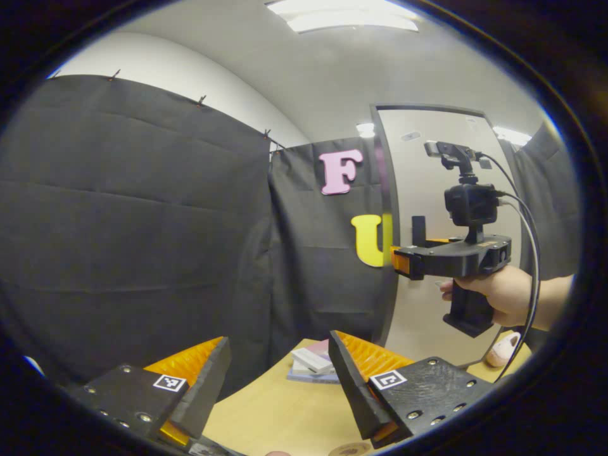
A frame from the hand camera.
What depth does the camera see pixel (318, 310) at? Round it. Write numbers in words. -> One hundred three centimetres
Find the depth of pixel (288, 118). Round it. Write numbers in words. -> Two hundred sixty-two centimetres
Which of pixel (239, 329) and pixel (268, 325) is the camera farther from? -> Pixel (268, 325)
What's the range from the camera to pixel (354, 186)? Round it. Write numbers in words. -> One hundred fifteen centimetres
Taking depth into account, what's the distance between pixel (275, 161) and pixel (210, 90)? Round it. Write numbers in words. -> One hundred twelve centimetres
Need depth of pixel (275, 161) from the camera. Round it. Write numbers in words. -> One hundred thirty-eight centimetres
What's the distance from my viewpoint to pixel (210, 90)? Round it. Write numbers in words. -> One hundred thirty-two centimetres
